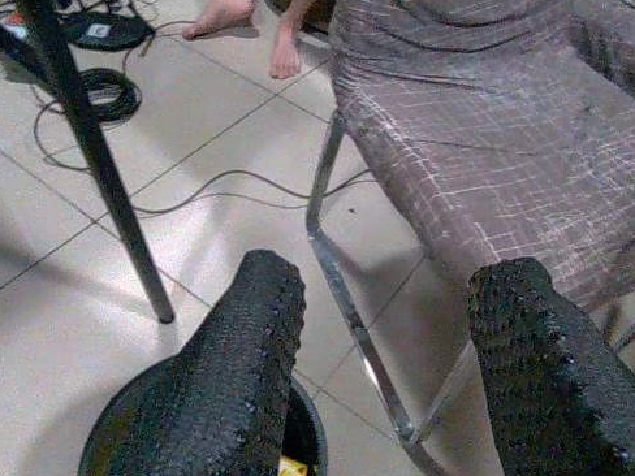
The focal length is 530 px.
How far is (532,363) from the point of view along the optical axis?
0.07m

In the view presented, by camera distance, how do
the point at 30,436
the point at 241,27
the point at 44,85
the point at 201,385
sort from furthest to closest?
the point at 241,27 > the point at 30,436 > the point at 44,85 > the point at 201,385

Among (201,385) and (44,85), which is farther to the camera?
(44,85)

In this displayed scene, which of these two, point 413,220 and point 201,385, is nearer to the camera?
point 201,385

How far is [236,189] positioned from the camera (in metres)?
1.08

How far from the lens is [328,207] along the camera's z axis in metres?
1.06

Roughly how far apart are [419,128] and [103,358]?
23.94 inches

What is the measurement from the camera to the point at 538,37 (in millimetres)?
737

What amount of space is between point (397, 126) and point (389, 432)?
0.47m

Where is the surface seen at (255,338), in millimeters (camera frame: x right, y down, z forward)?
(-8, 14, 73)

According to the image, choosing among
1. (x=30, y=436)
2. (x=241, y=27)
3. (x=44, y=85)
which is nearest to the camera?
(x=44, y=85)

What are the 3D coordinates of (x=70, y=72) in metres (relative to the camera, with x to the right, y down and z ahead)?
(-0.233, -0.157, 0.512)

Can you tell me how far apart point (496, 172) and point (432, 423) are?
35.6 cm

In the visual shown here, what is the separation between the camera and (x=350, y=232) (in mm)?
1025

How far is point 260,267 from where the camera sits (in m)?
0.09

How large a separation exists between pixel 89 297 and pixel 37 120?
0.49 meters

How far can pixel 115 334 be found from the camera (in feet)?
2.89

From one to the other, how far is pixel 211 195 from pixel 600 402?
3.407 feet

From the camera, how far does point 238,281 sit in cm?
9.0

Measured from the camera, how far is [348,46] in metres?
0.67

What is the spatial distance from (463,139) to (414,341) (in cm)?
40.6

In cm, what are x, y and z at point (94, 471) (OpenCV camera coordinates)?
(-22.6, 23.7, 55.1)

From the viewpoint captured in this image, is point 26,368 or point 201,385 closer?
point 201,385
